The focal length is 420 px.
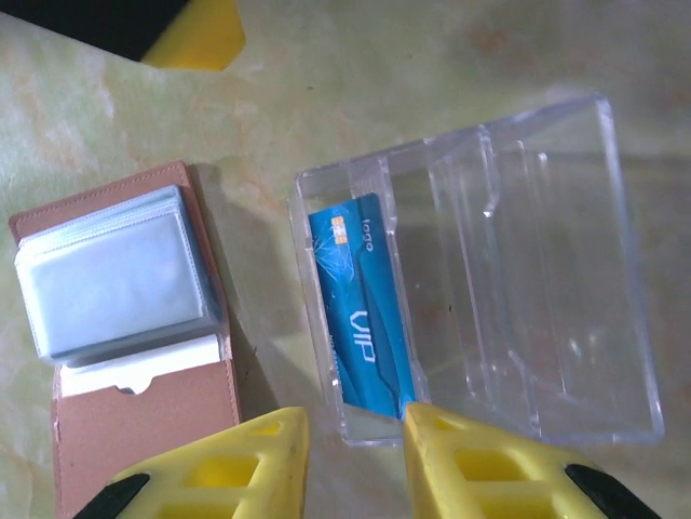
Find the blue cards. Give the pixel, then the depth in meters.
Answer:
[357,315], 0.170 meters

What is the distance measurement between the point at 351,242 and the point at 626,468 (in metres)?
0.157

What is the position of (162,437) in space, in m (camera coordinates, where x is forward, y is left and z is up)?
(0.201, 0.090, -0.085)

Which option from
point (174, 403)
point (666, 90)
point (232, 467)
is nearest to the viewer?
point (232, 467)

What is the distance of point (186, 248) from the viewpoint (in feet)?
0.646

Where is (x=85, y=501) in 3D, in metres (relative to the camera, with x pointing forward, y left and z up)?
(0.205, 0.130, -0.119)

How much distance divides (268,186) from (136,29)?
0.095m

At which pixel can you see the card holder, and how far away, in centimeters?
(141,433), 20.3 centimeters

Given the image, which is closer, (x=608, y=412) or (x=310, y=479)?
(x=608, y=412)

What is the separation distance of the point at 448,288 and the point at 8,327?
0.241 metres

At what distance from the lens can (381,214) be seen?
5.96 inches

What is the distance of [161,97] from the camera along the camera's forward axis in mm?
210

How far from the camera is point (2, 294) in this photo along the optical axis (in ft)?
0.763

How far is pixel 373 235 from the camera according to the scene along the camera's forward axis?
156 millimetres

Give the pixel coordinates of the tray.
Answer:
(540,303)

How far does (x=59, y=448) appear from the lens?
21.2 cm

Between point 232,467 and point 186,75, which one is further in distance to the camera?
point 186,75

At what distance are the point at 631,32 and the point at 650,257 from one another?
0.309ft

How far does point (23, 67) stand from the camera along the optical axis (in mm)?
222

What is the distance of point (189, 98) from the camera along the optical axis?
0.681 ft
